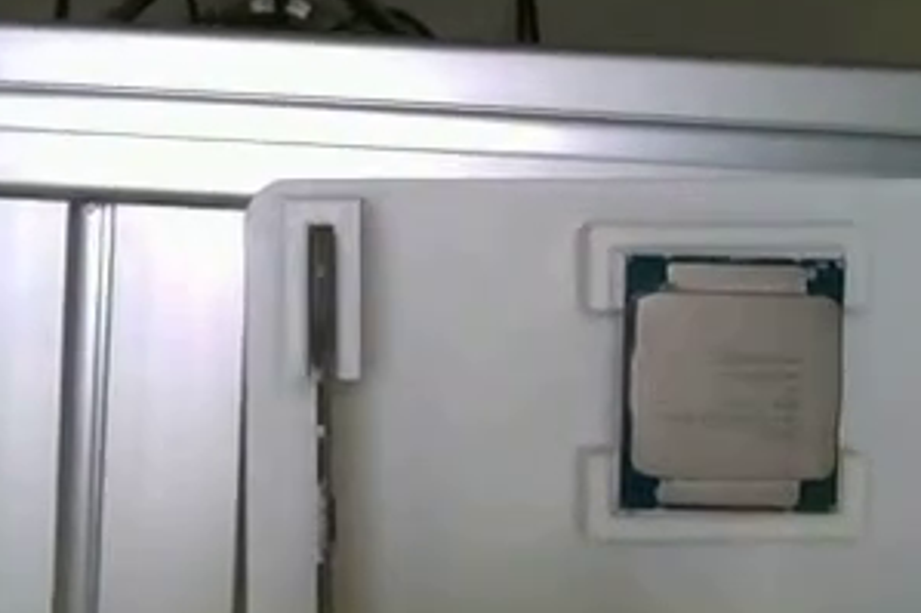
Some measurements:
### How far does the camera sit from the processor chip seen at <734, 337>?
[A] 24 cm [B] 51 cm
[A]

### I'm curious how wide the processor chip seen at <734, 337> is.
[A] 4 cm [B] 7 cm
[A]

